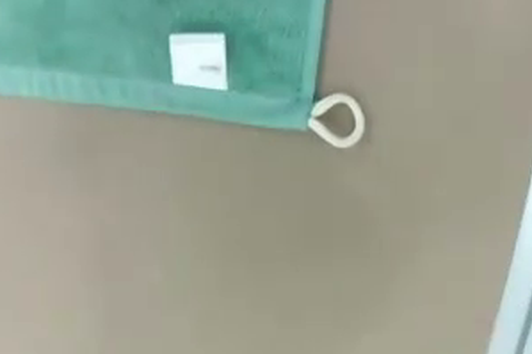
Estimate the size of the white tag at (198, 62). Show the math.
True span ≈ 3.2 cm
Opposite edges: (171, 62), (225, 62)
Span in the image = 225 − 171 = 54 px
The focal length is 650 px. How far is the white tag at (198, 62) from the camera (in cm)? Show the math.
Distance = focal length × true span ÷ span in the image = 650 × 3.2 ÷ 54 = 38.5 cm
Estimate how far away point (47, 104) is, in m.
0.395
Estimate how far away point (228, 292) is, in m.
0.391
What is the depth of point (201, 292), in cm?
39.6
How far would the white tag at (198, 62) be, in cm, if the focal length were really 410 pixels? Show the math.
Distance = focal length × true span ÷ span in the image = 410 × 3.2 ÷ 54 = 24.3 cm
